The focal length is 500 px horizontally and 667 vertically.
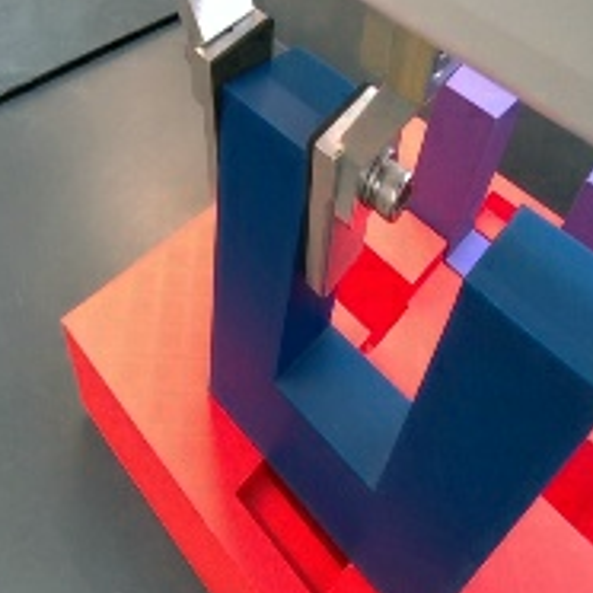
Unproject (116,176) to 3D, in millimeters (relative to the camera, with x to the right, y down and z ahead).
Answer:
(-125, -62, 338)

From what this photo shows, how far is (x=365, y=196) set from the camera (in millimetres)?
116

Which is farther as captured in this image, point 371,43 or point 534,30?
point 371,43

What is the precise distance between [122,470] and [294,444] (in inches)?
4.38

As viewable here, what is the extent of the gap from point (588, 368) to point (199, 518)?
0.421 feet

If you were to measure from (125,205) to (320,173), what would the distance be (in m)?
0.243

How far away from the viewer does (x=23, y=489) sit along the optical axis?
0.218 m

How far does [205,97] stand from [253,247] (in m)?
0.033

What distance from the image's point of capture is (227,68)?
0.419ft

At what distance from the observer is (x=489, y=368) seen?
10.4 cm

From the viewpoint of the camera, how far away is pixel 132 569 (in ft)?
0.683

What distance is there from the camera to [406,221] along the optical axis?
10.65 inches

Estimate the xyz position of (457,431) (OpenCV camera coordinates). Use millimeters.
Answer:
(36, 23, 115)

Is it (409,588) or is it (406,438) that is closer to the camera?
(406,438)

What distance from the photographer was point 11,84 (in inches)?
14.34

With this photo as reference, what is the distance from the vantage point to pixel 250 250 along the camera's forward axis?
0.142 meters

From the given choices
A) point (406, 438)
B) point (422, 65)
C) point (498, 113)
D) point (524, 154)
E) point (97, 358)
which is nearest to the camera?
point (422, 65)

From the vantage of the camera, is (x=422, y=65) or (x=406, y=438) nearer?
(x=422, y=65)

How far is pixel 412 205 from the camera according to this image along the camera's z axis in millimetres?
272

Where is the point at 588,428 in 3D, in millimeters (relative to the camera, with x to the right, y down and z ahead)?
(54, 18, 95)

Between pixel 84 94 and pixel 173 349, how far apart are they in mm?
252

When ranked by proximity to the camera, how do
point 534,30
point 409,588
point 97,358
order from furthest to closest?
point 97,358 → point 409,588 → point 534,30

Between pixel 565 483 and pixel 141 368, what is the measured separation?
0.622ft
